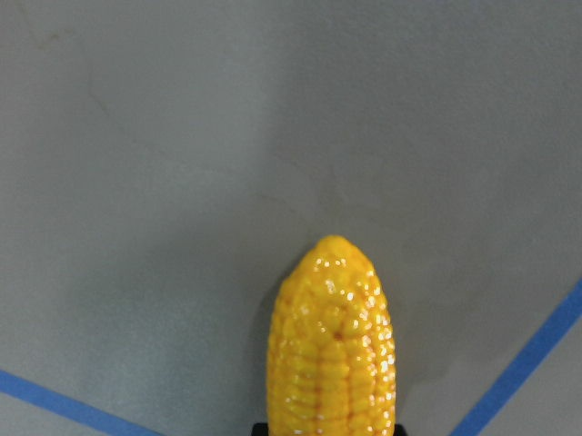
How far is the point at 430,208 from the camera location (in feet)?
0.450

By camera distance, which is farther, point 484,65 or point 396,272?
point 396,272

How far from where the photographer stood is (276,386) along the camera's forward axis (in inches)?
5.26

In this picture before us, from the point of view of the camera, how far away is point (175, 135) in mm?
131

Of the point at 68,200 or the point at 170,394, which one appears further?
the point at 170,394

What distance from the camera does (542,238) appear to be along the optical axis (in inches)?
5.50

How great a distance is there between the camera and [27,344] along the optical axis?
15.6cm

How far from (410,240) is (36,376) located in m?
0.150

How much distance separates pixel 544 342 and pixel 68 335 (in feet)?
0.572

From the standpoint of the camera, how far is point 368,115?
12.8 cm

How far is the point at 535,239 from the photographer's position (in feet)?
0.459

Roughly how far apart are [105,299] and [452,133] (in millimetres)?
130

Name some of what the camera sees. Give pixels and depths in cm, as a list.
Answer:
- corn (331,343): 12.6 cm

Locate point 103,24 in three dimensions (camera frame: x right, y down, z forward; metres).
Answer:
(-0.054, -0.055, 0.120)

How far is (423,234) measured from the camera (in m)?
0.140

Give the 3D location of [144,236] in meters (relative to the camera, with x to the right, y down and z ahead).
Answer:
(-0.050, 0.007, 0.142)

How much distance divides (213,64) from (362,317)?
0.288 feet
